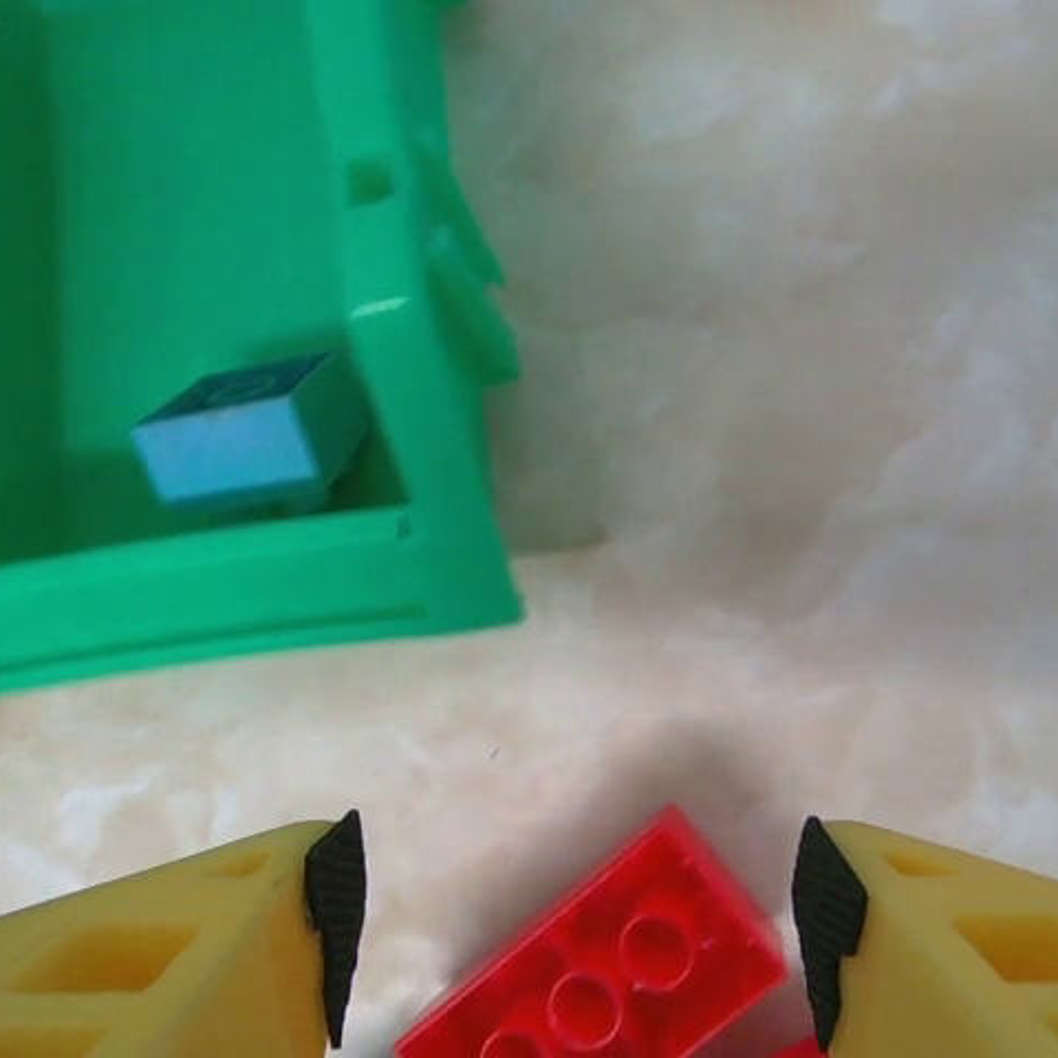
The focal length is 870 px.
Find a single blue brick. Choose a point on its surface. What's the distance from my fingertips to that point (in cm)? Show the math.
Where the fingertips would meet: at (577, 865), depth ~ 9.3 cm
Single blue brick: at (254, 430), depth ~ 15.5 cm
Forward = object depth - fingertip depth = 15.5 - 9.3 = 6.2 cm
Right of the fingertips ~ -5.7 cm
Down from the fingertips ~ -5.5 cm
Distance = sqrt(forward**2 + right**2 + down**2) = sqrt(6.2**2 + (-5.7)**2 + (-5.5)**2) = 10.1 cm
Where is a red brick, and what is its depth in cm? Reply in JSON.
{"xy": [602, 973], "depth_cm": 14.7}
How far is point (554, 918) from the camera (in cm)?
14.9
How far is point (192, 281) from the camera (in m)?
0.199
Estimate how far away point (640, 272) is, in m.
0.184
